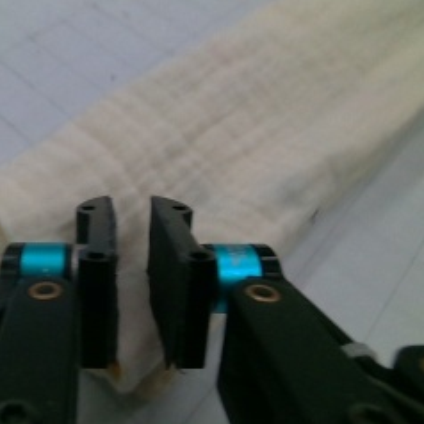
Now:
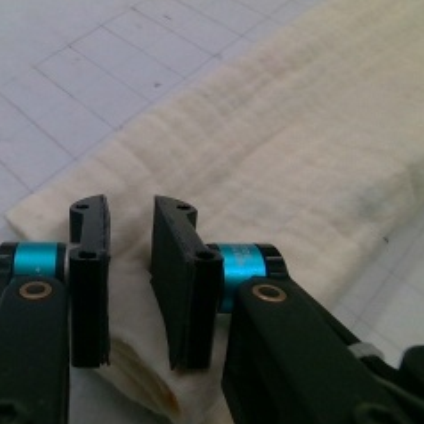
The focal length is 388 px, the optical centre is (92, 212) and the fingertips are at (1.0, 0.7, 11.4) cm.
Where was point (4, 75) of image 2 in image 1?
out of view
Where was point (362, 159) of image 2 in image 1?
[288, 151]
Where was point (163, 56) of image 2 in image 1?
[120, 50]
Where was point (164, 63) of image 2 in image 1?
[121, 56]
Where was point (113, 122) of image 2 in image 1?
[69, 111]
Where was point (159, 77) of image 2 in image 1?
[115, 70]
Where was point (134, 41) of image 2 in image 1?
[94, 36]
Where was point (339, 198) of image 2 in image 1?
[265, 187]
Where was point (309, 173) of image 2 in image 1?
[247, 160]
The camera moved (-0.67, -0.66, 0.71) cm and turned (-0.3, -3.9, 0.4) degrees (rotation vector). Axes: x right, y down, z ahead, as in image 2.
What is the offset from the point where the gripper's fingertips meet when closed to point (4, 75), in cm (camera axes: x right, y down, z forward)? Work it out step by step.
In image 1: out of view, so can't triangulate
Depth by eye ≈ 15.8 cm
Right of the camera = (x − centre x) × depth ÷ focal length = (4 − 92) × 15.8 ÷ 388 = -3.6 cm
Down from the camera = (y − centre y) × depth ÷ focal length = (75 − 212) × 15.8 ÷ 388 = -5.6 cm
From the fingertips = (right, down, depth) − fingertips = (-3.6, -5.6, 15.8) − (1.0, 0.7, 11.4) = (-4.6, -6.3, 4.4) cm
If I closed now, would that point be between the fingertips? no
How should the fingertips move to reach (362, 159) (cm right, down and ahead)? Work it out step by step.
In image 1: (288, 151)
Lens distortion: small
Corrected for the turn = (288, 151) rotated by (0.3, 3.9, -0.4) degrees = (322, 145)
Shift in x = 322 − 362 = -40 px
Pixels from centre = 322 − 92 = 230 px
Depth = (focal length × move right − pixels from centre × move ahead) ÷ shift = (388 × (-0.67) − 230 × 0.71) ÷ (-40) = (-259.96 − 163.3) ÷ (-40) = -423.26 ÷ (-40) = 10.6 cm
Right of the camera = (x − centre x) × depth ÷ focal length = (362 − 92) × 10.6 ÷ 388 = 7.4 cm
Down from the camera = (y − centre y) × depth ÷ focal length = (159 − 212) × 10.6 ÷ 388 = -1.4 cm
From the fingertips = (right, down, depth) − fingertips = (7.4, -1.4, 10.6) − (1.0, 0.7, 11.4) = (6.4, -2.1, -0.8) cm
If I closed now, would that point be between the fingertips? no
